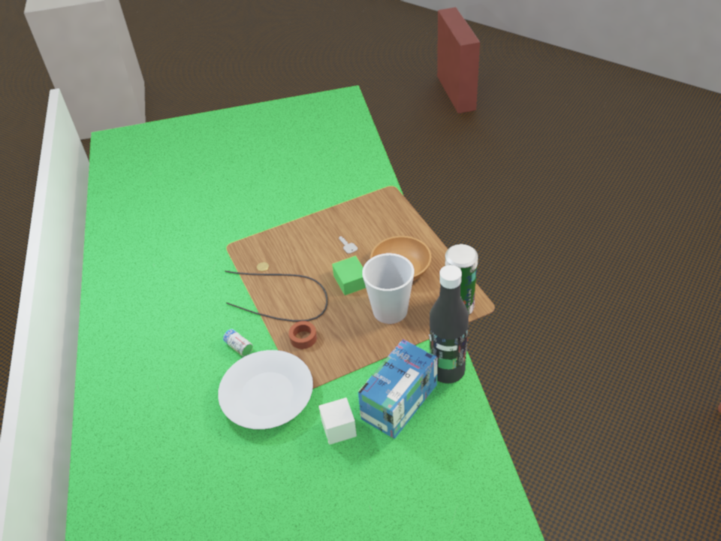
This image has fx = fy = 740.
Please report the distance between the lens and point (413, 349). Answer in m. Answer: 1.17 m, roughly.
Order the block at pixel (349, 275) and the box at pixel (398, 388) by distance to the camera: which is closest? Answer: The box is nearer the lens.
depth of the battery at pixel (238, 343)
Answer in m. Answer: Looks like 1.27 m.
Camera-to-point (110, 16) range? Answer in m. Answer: I'd estimate 2.88 m.
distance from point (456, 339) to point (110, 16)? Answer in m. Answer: Just about 2.34 m.
